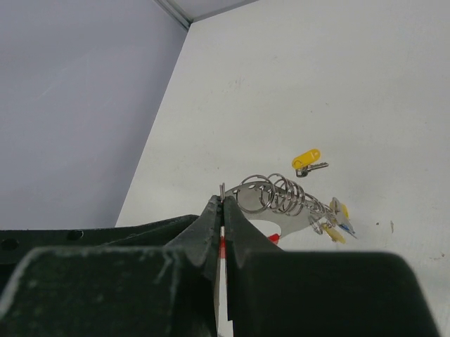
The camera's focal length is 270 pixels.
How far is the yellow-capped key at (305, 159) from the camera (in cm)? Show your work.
True size ≈ 4.9 cm
Endpoints: (292, 166), (320, 152)
Apparent size = √((320 - 292)² + (166 - 152)²) = 31 px
Depth = focal length · true size / apparent size = 270 · 4.9 / 31 = 42.7 cm
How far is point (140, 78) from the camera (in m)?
0.787
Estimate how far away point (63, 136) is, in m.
0.655
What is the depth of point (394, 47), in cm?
41.6
